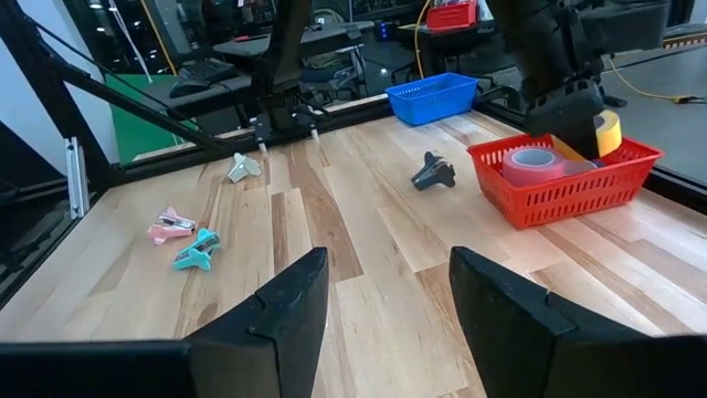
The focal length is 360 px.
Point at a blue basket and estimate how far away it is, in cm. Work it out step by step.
Position in the image: (433, 98)
Edge pixels: (393, 109), (475, 87)
Apparent size = √((475 − 393)² + (109 − 87)²) = 85 px
Physical size ≈ 16.0 cm
Depth = focal length × physical size ÷ apparent size = 360 × 16.0 ÷ 85 = 67.8 cm
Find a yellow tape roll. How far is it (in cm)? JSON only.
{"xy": [608, 123], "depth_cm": 35.0}
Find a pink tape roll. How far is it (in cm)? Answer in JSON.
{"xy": [534, 164], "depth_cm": 38.2}
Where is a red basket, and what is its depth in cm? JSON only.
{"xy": [580, 194], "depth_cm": 34.1}
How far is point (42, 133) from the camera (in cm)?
280.3
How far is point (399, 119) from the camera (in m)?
0.731
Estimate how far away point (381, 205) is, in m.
0.457
